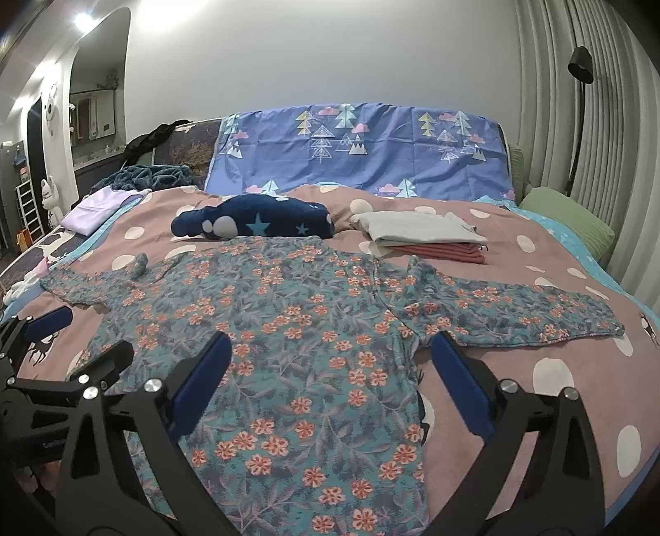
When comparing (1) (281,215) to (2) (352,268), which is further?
(1) (281,215)

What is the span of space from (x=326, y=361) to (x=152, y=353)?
0.21 m

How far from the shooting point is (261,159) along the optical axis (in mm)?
1093

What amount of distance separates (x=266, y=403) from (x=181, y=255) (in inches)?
13.89

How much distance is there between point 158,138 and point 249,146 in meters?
0.61

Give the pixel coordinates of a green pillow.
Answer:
(569,223)

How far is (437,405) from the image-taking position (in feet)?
0.65

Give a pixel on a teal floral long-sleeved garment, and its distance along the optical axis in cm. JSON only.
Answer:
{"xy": [297, 330], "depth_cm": 29.0}

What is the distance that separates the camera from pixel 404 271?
375 mm

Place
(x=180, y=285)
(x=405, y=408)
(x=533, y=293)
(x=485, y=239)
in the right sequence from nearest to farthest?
(x=405, y=408), (x=533, y=293), (x=180, y=285), (x=485, y=239)

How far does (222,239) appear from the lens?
1.777ft

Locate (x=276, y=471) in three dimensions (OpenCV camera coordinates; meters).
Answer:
(-0.044, 0.168, 0.147)

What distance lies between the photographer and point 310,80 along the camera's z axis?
1.07 metres

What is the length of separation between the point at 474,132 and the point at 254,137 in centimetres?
109.3

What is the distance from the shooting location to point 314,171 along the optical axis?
1.07 metres

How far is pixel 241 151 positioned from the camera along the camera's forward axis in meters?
1.09

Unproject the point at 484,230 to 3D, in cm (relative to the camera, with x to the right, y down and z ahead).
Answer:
(44.4, -9.0, 63.2)

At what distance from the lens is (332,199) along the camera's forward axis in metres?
0.76

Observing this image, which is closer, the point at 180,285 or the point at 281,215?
the point at 180,285
